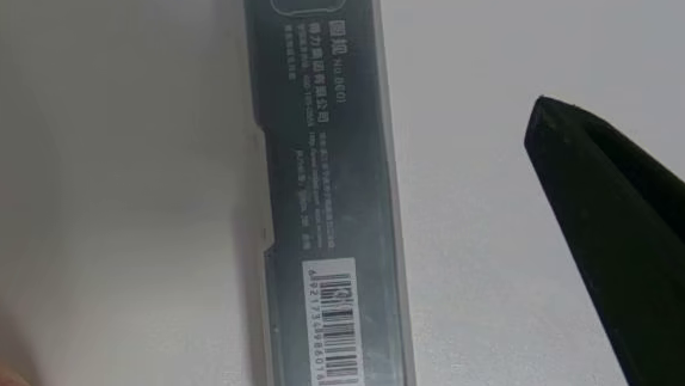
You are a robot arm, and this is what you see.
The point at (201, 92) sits 20.9 cm from the camera.
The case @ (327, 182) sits 20.0 cm from the camera.
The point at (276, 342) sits 19.8 cm from the camera.
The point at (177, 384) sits 20.9 cm from the camera.
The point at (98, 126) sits 20.4 cm from the camera.
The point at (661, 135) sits 23.1 cm from the camera.
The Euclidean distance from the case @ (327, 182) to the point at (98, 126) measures 6.5 cm.
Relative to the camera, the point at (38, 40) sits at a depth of 20.1 cm.
